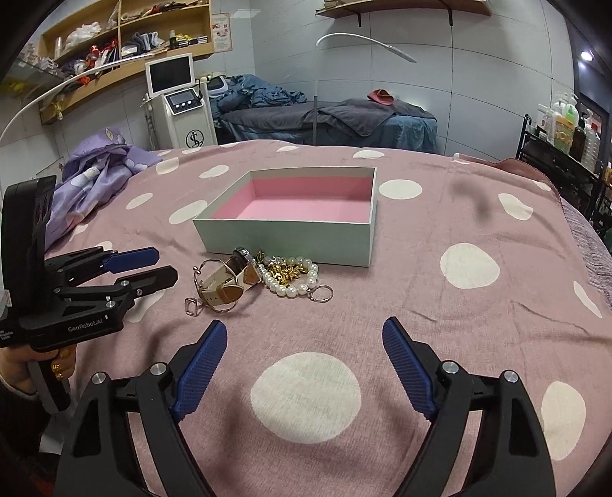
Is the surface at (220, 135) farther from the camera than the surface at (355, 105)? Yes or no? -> Yes.
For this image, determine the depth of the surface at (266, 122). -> Approximately 1.245 m.
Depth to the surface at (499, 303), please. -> Around 0.150 m.
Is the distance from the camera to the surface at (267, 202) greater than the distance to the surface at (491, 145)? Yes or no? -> No.
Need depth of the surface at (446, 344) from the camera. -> Somewhere near 0.138 m.
